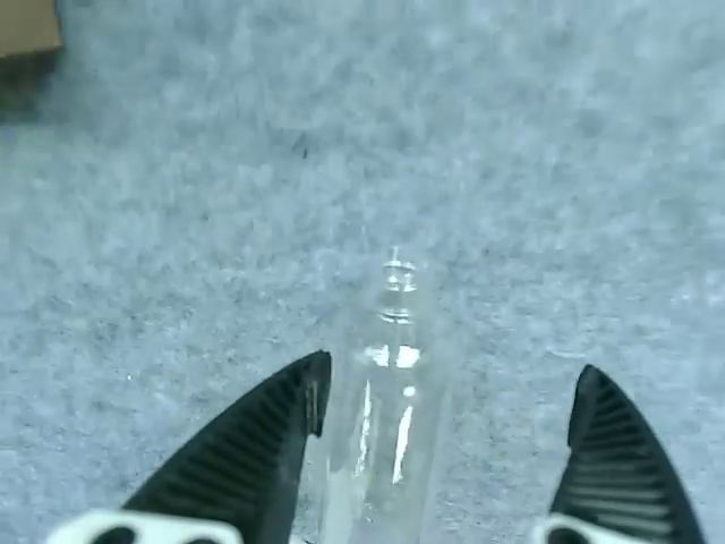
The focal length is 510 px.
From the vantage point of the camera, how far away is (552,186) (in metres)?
0.146

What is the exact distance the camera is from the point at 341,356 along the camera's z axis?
0.180 meters

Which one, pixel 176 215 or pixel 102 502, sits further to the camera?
pixel 102 502

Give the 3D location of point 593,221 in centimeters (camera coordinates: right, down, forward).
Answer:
(6.4, -1.5, 15.0)

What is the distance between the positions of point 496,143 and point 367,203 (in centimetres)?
4.0

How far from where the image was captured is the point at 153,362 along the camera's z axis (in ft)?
0.614

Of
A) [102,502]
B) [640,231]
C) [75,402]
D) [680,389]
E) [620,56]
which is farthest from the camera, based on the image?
[102,502]

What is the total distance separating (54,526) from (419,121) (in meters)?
0.250

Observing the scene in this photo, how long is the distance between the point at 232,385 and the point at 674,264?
15.4cm

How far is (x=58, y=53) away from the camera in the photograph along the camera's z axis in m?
0.140

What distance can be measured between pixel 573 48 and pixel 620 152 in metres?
0.031

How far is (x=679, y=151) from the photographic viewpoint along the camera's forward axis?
13.9 centimetres

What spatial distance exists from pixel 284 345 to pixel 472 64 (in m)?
0.109

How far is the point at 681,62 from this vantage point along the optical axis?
0.130 m

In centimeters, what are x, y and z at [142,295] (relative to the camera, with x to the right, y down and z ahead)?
(-7.9, 0.8, 17.4)

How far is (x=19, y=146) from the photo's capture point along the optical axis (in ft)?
0.500

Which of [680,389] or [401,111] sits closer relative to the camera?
[401,111]

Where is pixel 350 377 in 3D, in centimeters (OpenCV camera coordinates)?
(-0.9, 3.7, 18.0)

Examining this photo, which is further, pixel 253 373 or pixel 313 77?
pixel 253 373

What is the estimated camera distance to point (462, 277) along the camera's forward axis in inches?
6.35

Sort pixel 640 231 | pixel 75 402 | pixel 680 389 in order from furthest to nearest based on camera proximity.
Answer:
pixel 75 402 → pixel 680 389 → pixel 640 231

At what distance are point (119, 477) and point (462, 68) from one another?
0.209 m

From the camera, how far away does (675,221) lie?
148 millimetres
